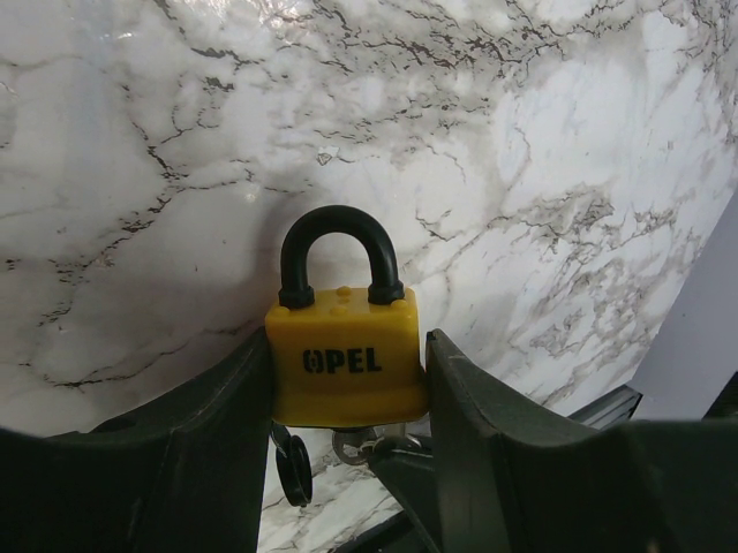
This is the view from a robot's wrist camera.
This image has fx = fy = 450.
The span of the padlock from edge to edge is 42 millimetres.
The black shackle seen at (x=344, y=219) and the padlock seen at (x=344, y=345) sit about 34 millimetres from each other.
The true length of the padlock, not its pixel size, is 63 millimetres.
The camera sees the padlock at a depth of 124 millimetres.
